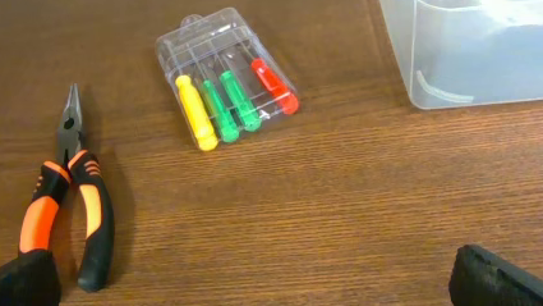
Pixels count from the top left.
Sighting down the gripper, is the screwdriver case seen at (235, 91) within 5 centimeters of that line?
Yep.
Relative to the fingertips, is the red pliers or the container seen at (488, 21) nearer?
container
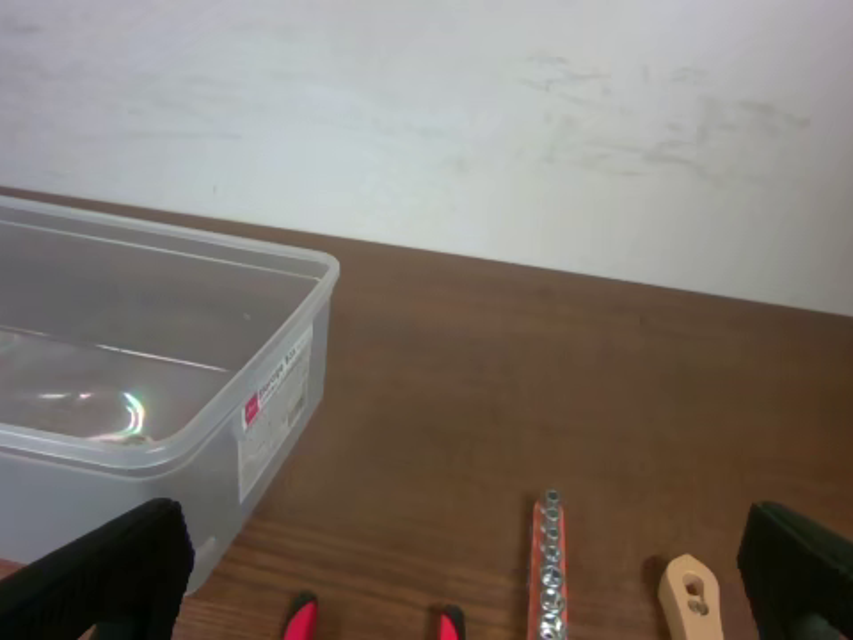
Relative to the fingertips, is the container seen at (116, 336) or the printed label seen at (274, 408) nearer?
printed label
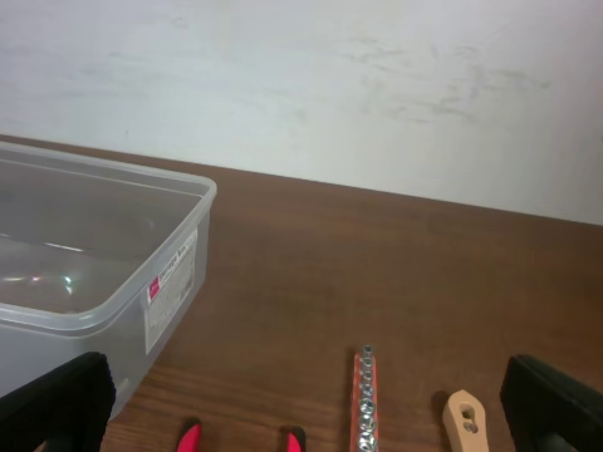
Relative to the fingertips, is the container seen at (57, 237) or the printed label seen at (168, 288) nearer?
printed label
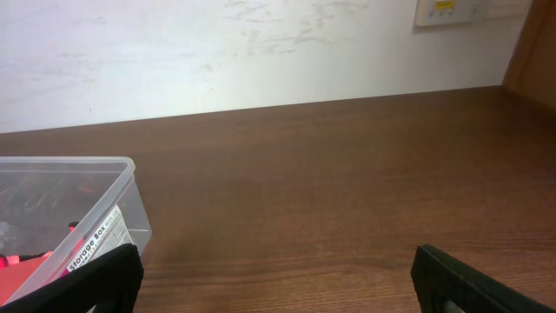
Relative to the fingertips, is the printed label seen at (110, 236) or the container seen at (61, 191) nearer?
printed label
